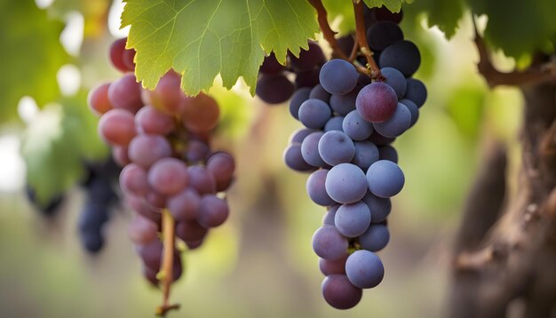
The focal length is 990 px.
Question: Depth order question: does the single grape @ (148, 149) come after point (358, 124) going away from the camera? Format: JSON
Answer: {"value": true}

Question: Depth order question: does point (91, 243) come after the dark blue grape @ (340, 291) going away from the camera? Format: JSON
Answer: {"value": true}

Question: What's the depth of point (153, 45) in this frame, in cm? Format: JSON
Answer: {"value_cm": 35.1}

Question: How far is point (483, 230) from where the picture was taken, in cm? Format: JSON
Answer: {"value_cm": 57.6}

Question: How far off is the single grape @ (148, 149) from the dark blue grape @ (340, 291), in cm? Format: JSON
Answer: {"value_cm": 10.6}

